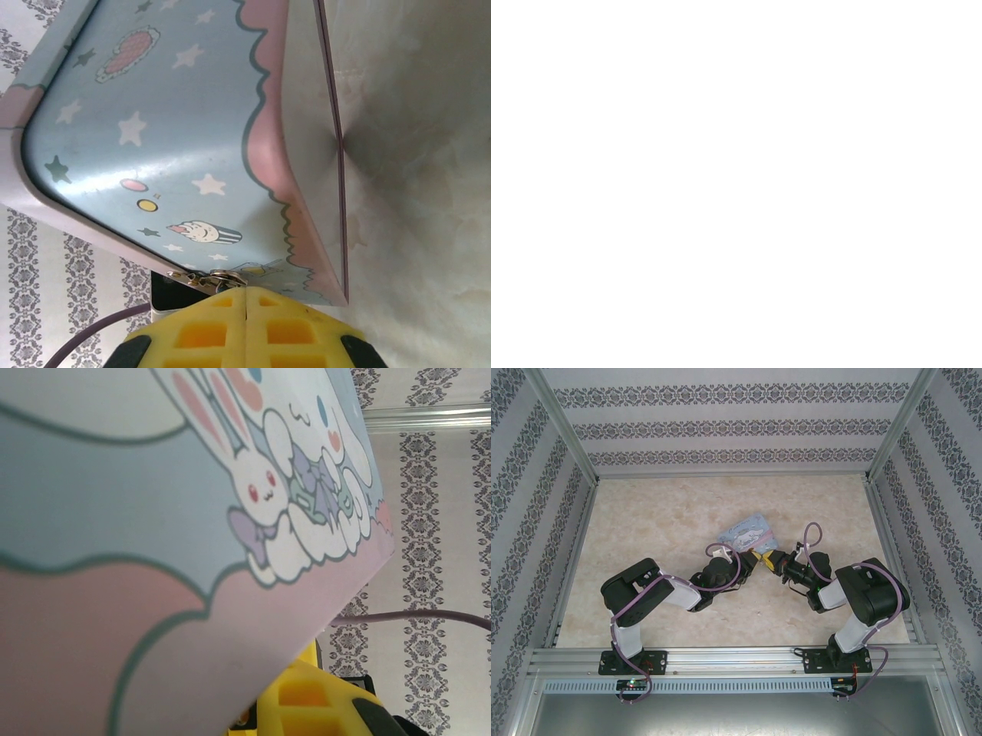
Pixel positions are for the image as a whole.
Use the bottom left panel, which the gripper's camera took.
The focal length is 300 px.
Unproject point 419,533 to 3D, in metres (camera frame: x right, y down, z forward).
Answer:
(0.360, -0.043, 0.602)

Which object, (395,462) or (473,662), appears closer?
(473,662)

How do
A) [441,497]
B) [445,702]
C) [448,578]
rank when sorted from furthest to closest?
[441,497] → [448,578] → [445,702]

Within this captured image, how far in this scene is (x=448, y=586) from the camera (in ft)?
1.864

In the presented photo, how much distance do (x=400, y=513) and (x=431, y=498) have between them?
67mm

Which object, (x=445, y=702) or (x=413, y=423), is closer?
(x=445, y=702)

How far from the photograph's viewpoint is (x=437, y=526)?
597mm

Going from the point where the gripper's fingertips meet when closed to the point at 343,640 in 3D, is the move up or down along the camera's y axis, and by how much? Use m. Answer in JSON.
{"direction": "down", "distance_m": 0.133}

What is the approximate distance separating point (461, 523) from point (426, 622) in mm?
210

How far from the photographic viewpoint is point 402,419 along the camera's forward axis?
2.123 ft

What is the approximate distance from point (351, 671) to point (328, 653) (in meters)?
0.051

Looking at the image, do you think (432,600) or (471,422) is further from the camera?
(471,422)

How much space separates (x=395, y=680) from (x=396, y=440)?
19.64 inches

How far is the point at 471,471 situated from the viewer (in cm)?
60.9

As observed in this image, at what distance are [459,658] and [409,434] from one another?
0.465 meters

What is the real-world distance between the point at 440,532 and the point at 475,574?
97 mm

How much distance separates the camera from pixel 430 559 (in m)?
0.587

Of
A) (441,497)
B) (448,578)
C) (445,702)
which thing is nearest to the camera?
(445,702)

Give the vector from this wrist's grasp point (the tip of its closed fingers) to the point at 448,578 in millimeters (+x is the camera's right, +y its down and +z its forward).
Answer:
(398, 13, 477)

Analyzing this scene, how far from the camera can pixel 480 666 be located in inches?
20.78

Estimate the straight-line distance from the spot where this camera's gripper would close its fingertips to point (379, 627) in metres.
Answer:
0.562

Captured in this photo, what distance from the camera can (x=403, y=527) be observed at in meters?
0.611

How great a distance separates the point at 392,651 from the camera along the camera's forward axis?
0.562 metres

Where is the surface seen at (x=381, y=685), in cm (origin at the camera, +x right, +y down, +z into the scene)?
(26.0, 24.1, 55.3)

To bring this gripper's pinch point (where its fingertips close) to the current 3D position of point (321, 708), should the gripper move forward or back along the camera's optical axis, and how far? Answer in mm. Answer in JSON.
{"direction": "back", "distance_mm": 34}

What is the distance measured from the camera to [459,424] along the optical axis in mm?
627

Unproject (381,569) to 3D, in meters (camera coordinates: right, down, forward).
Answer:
(0.281, 0.031, 0.601)
